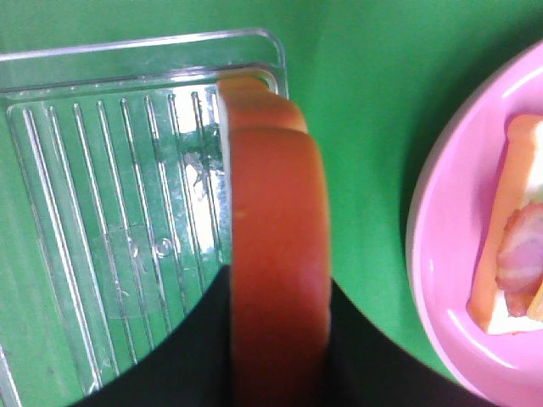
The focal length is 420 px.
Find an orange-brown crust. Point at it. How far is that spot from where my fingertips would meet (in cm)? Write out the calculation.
Where the fingertips would meet: at (269, 294), depth ≈ 12.1 cm
Orange-brown crust: at (280, 255), depth ≈ 7.3 cm
Ahead = object depth − fingertip depth = 7.3 − 12.1 = -4.8 cm
Right of the fingertips ≈ 0.2 cm
Down from the fingertips ≈ -1.9 cm
Straight-line distance = √(ahead² + right² + down²) = √((-4.8)² + 0.2² + (-1.9)²) = 5.2 cm
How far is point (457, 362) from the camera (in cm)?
21.0
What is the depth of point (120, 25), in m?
0.189
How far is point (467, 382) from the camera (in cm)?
20.8
